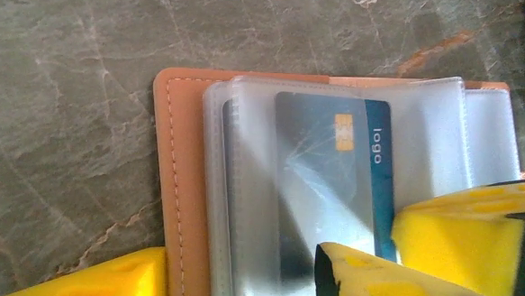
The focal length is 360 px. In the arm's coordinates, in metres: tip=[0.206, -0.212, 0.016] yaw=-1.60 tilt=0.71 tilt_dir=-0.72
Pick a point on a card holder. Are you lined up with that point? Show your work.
Card holder: at (179, 185)
Spot straight below the gripper: (246, 263)
Offset right in the picture ≈ -0.017 m
Offset up in the picture ≈ 0.022 m
Picture right, in the arm's axes = (cos(yaw), sin(yaw)) = (cos(-1.60), sin(-1.60)) = (-0.029, -1.000)
Picture up, in the arm's axes = (-sin(yaw), cos(yaw)) = (1.000, -0.029)
Move = offset right × picture right + offset up × picture up = -0.017 × (-0.029, -1.000) + 0.022 × (1.000, -0.029) = (0.022, 0.016) m
New position = tip + move = (0.206, -0.212) + (0.022, 0.016) = (0.228, -0.196) m
Distance to move = √(0.022² + 0.016²) = 0.027 m
Lined up (within 0.02 m)? 0.027 ≥ 0.02, so no
